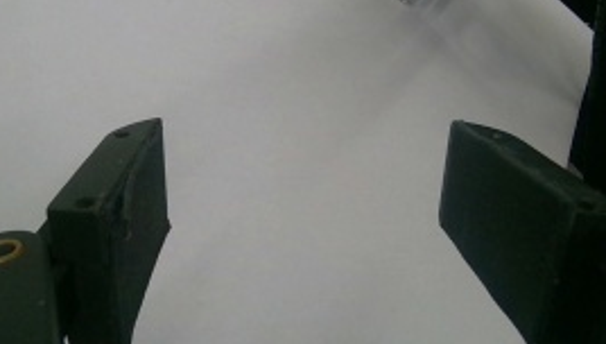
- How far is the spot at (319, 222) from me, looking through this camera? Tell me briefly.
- Relative to the camera, the spot at (319, 222) sits at a depth of 22.5 centimeters.
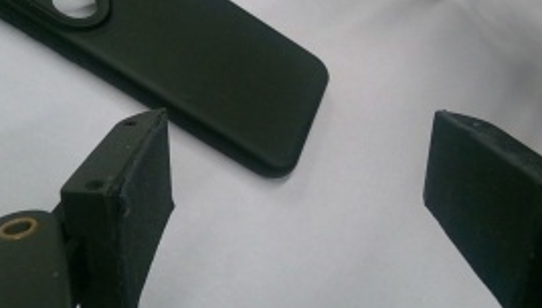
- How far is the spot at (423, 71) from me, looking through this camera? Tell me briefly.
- Relative to the camera, the spot at (423, 71) sits at a depth of 28.3 centimeters.
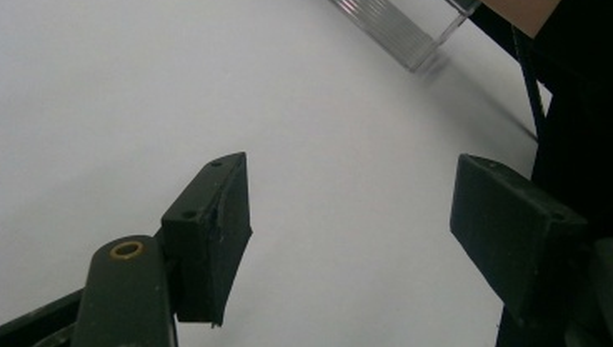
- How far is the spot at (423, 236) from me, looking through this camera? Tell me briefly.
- Relative to the camera, the spot at (423, 236) sits at a depth of 24.8 centimeters.
